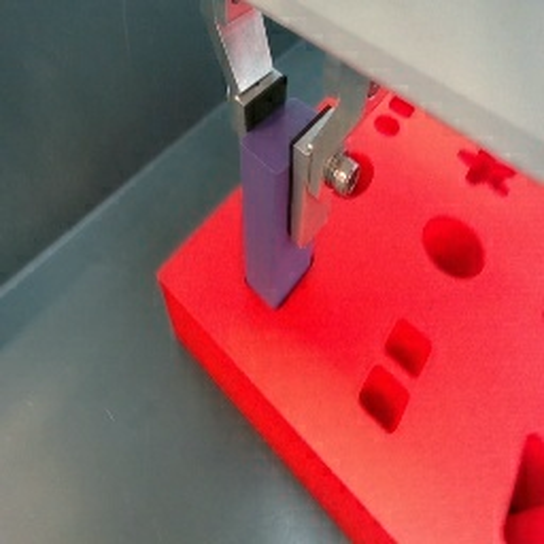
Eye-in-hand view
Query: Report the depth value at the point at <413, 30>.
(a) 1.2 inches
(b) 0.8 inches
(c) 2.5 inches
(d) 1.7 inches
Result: (c) 2.5 inches
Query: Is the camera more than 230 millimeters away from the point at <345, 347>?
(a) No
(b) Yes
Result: (a) No
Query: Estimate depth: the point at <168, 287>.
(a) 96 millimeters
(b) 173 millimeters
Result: (b) 173 millimeters
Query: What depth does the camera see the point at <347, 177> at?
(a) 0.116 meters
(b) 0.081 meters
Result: (a) 0.116 meters
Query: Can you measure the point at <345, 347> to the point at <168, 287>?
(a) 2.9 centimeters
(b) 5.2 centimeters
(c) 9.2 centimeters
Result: (c) 9.2 centimeters
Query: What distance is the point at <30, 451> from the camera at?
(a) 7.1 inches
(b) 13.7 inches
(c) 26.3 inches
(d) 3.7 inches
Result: (a) 7.1 inches
